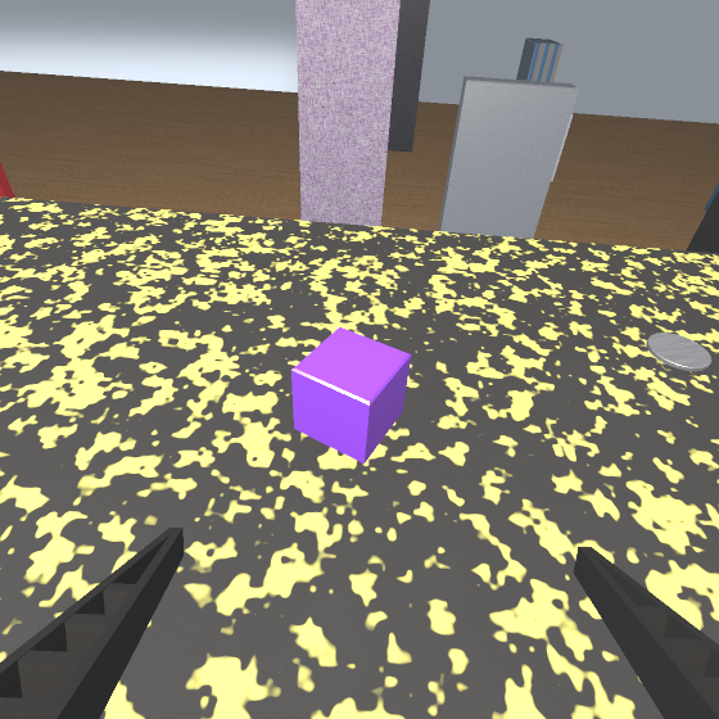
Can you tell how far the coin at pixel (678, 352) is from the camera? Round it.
20cm
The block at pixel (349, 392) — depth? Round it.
13cm
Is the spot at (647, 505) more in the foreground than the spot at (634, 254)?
Yep
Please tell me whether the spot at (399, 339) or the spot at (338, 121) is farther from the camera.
The spot at (338, 121)
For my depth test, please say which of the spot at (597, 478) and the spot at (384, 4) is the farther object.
The spot at (384, 4)
